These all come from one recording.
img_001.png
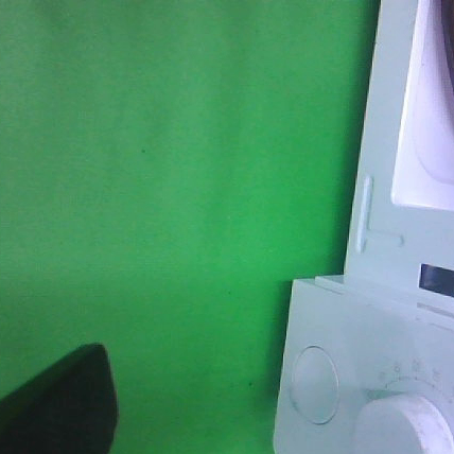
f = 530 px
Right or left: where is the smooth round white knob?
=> right
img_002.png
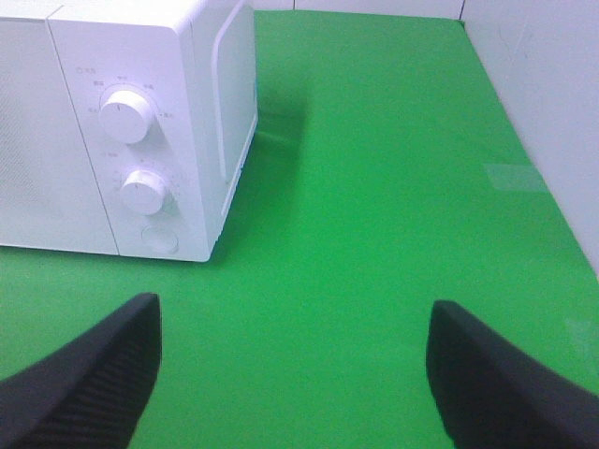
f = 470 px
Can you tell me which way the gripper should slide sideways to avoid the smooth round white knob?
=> right
